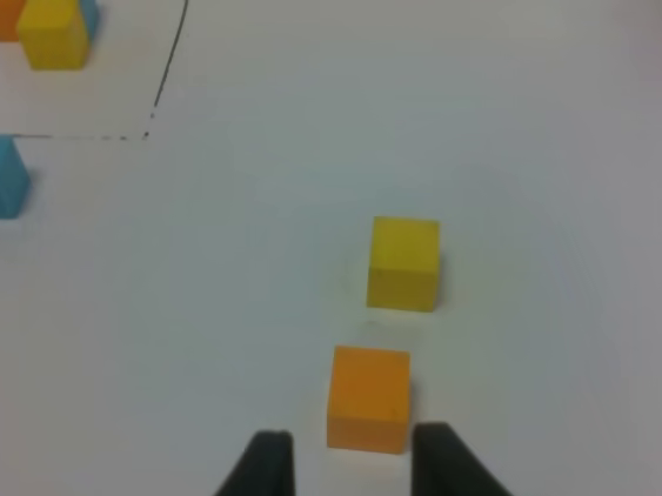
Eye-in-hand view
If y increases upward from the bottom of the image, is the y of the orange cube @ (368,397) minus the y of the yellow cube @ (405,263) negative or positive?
negative

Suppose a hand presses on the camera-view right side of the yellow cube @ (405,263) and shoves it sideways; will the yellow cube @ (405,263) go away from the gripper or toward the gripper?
toward the gripper

